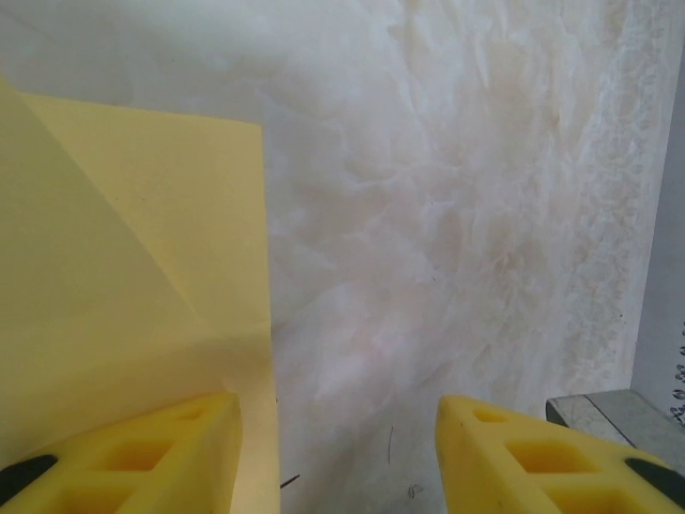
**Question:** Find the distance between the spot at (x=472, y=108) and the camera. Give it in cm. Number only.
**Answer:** 15.9

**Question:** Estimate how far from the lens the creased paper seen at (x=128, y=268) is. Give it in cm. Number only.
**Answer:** 7.3

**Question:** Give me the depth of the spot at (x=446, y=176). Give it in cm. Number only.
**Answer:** 15.1

